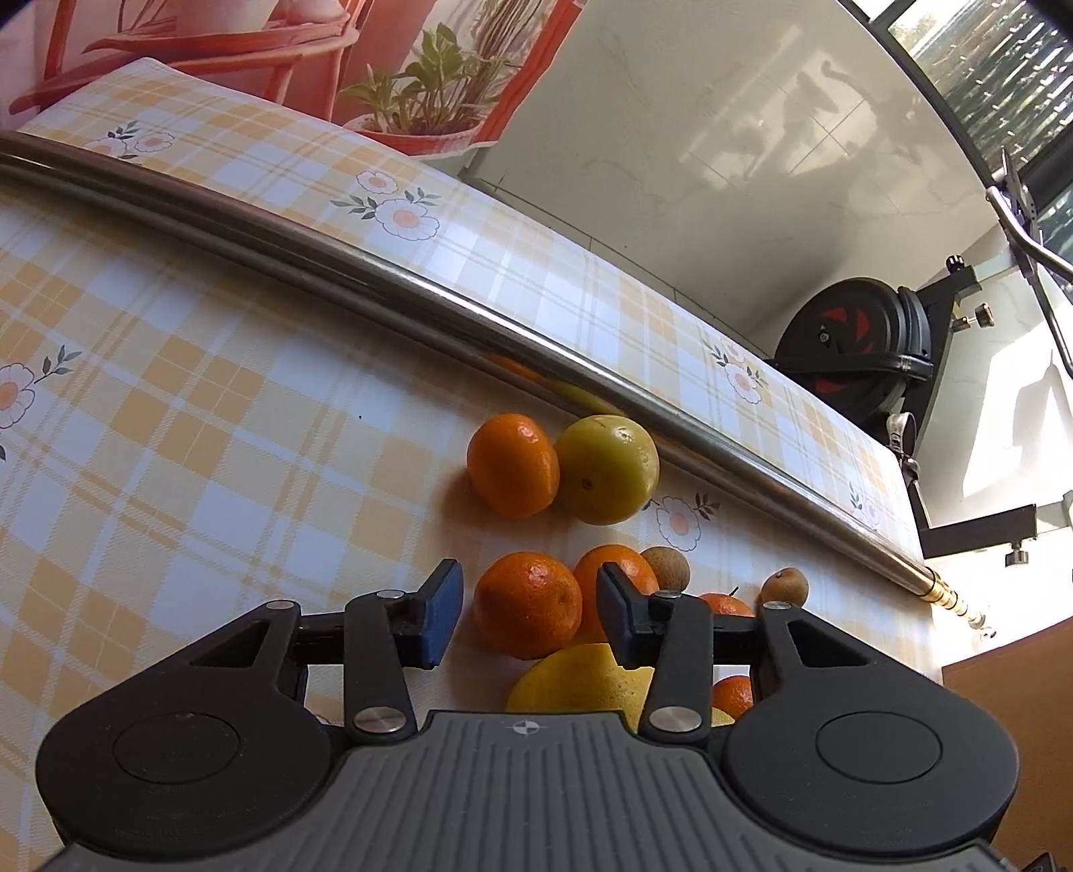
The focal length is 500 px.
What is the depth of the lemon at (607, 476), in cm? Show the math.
True size ≈ 4.5 cm
Endpoints: (604, 415), (611, 524)
Size in pixels = √((611 - 604)² + (524 - 415)²) = 109 px
Depth = focal length · true size / size in pixels = 500 · 4.5 / 109 = 20.6 cm
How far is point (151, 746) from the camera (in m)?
0.044
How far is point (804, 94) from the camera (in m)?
0.846
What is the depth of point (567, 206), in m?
1.221
